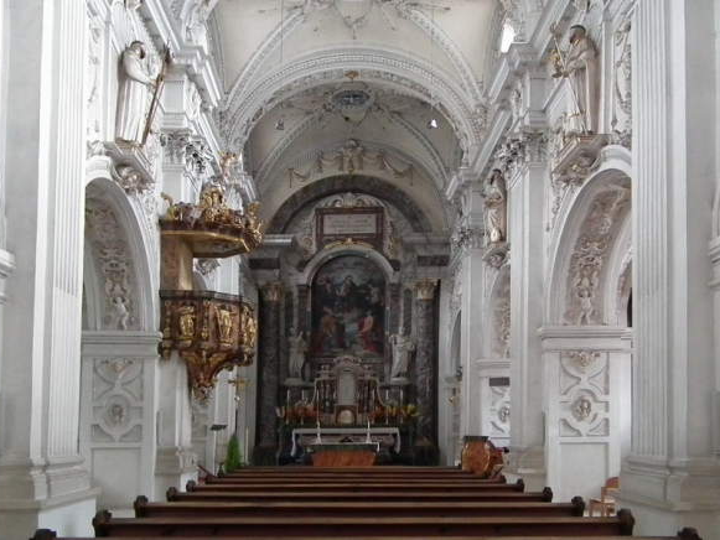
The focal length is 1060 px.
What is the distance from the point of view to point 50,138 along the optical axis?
8.15m

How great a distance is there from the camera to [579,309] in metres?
13.2

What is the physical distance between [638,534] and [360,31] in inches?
523

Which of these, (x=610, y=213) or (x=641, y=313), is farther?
(x=610, y=213)

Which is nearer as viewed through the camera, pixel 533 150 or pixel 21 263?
pixel 21 263

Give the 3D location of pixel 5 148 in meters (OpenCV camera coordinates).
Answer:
(-2.60, -0.89, 7.74)

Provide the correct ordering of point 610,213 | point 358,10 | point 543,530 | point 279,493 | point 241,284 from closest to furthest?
point 543,530 < point 279,493 < point 610,213 < point 358,10 < point 241,284

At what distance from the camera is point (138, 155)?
10.5m

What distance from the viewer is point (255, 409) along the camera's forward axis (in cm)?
2592

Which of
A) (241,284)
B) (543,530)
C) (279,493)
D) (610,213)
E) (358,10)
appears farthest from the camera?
(241,284)

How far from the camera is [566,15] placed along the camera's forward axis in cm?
1222

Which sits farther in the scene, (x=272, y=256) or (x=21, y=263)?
(x=272, y=256)

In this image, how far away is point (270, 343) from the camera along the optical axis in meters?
26.3

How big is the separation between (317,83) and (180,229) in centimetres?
820

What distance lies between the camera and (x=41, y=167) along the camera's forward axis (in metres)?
7.81

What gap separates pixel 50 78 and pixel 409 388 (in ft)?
61.8

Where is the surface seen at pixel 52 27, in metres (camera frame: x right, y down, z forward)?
(-2.39, -1.89, 8.24)

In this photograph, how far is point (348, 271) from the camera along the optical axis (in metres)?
27.2

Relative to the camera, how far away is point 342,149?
84.4 feet

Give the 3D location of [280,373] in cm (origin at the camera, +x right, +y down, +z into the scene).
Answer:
(-197, 257, 2628)

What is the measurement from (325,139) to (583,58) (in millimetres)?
14745

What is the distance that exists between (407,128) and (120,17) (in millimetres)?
13804

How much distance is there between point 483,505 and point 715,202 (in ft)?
9.91
